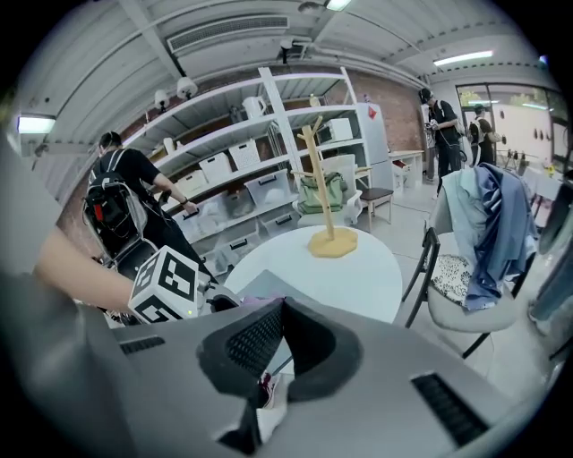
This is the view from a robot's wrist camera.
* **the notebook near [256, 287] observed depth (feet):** 1.1
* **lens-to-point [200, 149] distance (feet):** 3.8
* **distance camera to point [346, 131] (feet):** 4.3
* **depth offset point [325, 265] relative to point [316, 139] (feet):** -4.4
